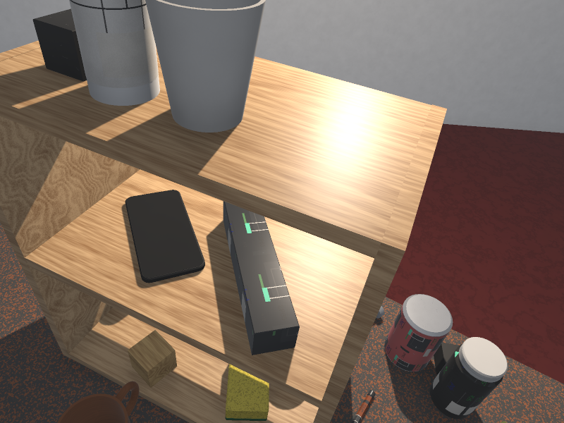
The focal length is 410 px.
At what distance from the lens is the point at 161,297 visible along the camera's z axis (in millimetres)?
444

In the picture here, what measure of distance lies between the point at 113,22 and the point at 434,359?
0.65 m

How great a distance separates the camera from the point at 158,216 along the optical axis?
1.726 feet

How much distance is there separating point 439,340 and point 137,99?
51.6 centimetres

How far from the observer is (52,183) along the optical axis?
0.47 meters

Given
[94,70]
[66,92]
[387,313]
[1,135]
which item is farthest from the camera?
[387,313]

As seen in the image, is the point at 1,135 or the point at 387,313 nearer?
the point at 1,135

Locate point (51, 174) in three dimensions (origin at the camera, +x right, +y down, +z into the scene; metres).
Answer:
(-0.258, -0.041, 0.459)

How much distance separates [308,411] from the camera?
575 mm

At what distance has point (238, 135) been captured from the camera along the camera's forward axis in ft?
1.02

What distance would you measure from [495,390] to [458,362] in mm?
156

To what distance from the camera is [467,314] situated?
1889mm

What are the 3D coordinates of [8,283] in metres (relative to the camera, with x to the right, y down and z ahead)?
(-0.467, 0.122, 0.698)

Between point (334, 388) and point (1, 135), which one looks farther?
point (1, 135)

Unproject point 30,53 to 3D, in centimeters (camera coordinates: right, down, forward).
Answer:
(-23.5, -14.8, 38.2)

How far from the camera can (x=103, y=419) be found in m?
0.54

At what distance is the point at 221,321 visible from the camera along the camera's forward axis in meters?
0.43

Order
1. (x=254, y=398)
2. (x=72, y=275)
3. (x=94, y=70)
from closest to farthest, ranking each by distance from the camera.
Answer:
1. (x=94, y=70)
2. (x=72, y=275)
3. (x=254, y=398)

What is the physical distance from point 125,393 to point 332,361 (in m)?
0.28

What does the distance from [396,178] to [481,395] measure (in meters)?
0.42

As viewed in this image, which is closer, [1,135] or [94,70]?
[94,70]

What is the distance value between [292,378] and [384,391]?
298 millimetres

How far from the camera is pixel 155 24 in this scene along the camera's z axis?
10.34 inches
